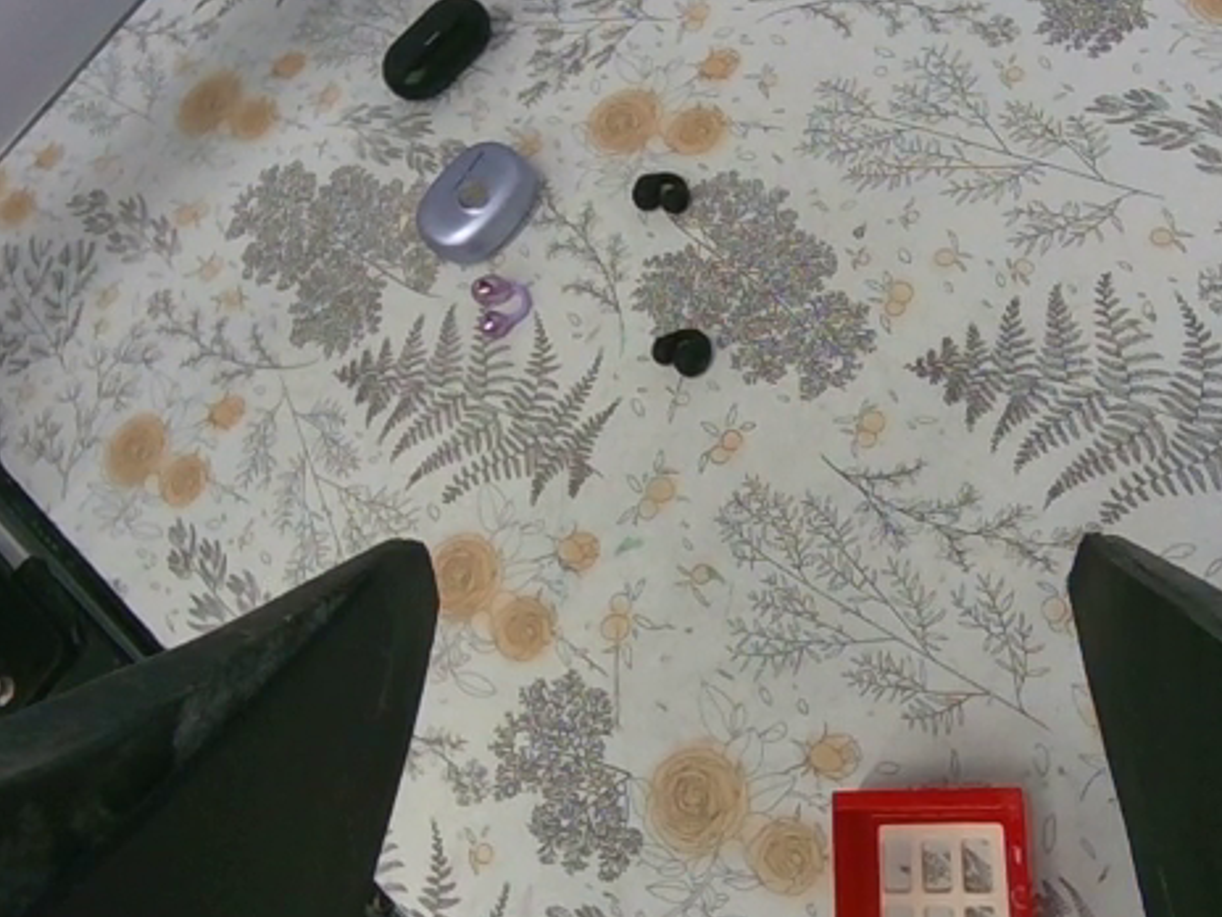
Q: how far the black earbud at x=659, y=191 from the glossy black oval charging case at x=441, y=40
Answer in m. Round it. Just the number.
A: 0.16
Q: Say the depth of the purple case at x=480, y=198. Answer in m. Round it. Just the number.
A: 0.54
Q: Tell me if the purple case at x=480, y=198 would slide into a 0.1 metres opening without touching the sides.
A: Yes.
